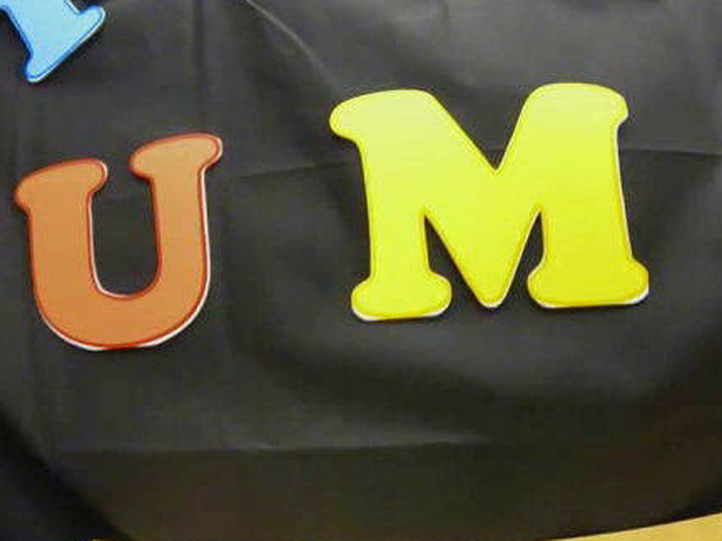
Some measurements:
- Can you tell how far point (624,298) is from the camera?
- around 549 millimeters
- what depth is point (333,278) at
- around 594 millimeters
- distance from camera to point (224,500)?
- around 580 millimeters
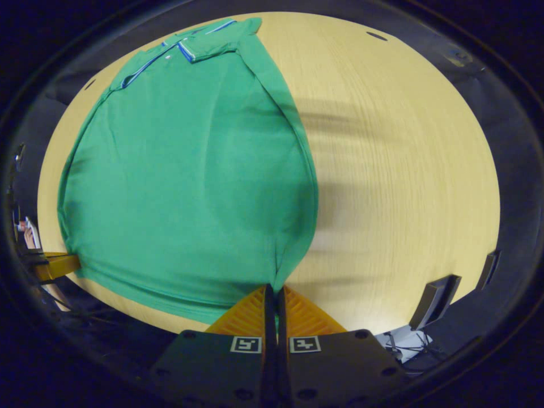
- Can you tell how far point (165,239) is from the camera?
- around 139 millimeters
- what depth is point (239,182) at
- around 136 millimeters
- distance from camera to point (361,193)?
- around 131 millimeters
